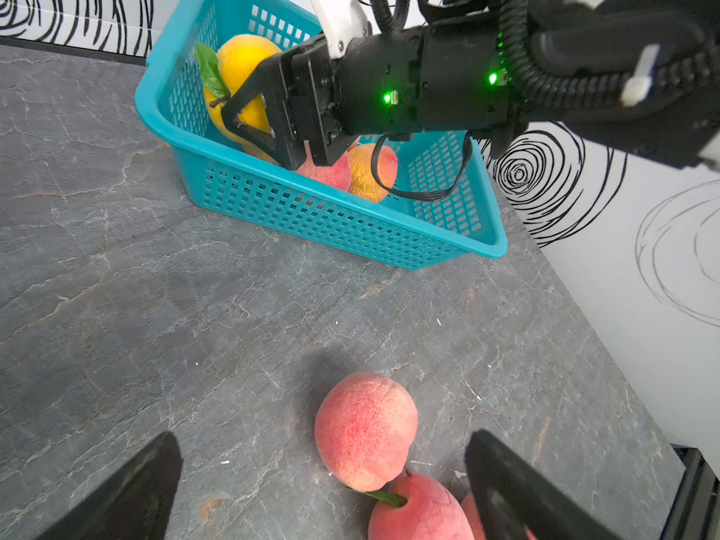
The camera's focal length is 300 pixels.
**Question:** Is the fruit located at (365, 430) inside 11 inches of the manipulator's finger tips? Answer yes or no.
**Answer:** yes

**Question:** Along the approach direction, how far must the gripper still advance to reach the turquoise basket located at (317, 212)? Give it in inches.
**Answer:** 8.2 inches

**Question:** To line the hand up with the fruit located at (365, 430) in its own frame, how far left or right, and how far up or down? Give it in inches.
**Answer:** right by 1.2 inches, then down by 3.8 inches

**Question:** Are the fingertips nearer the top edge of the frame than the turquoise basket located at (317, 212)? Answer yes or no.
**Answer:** no

